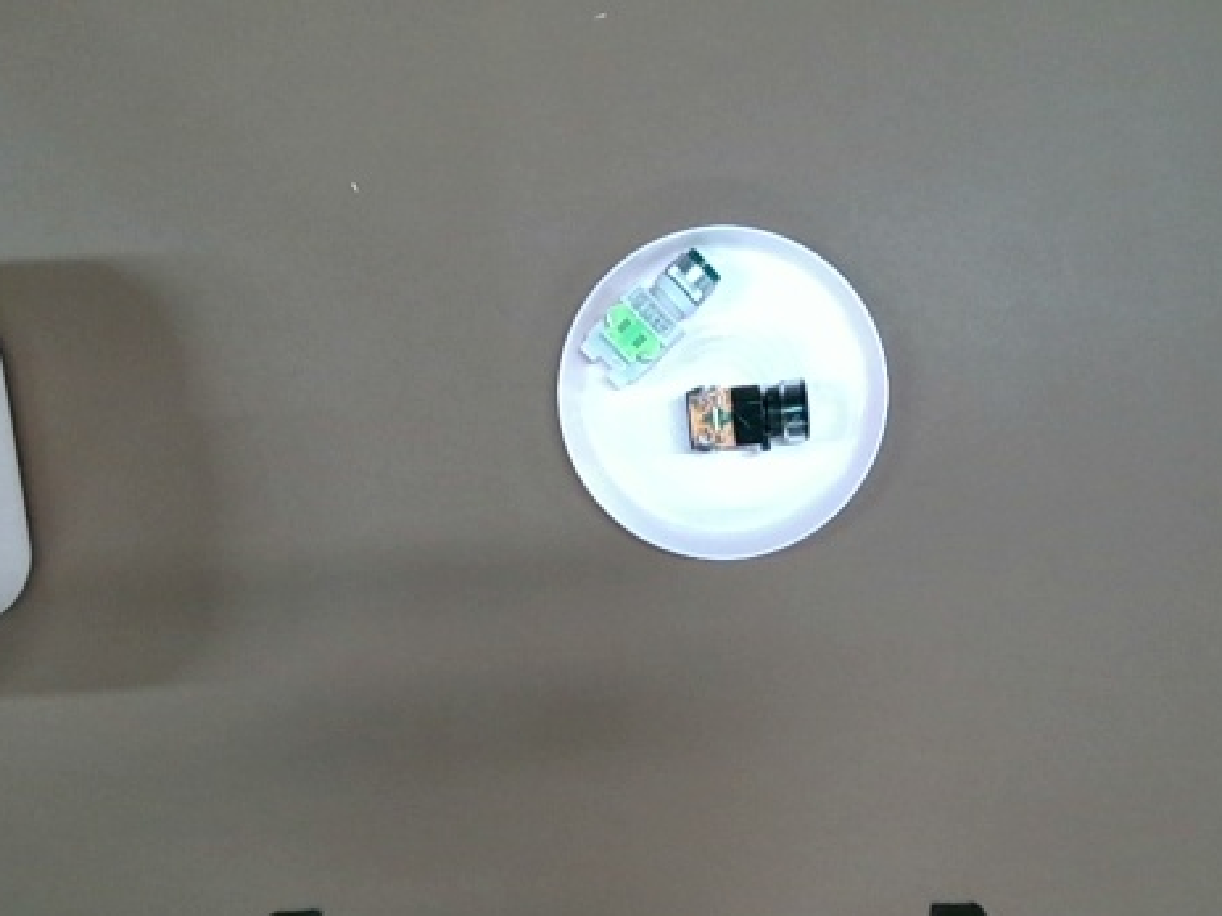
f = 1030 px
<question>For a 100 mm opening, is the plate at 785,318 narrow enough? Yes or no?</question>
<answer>No</answer>
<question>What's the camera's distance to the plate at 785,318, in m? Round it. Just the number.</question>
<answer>0.58</answer>
